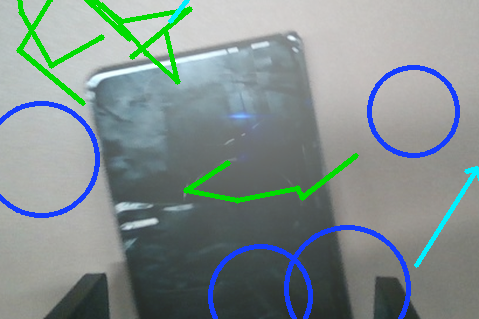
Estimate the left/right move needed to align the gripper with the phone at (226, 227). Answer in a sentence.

The off-center distance of the phone at (226, 227) from the gripper centerline is 6 mm to the left.

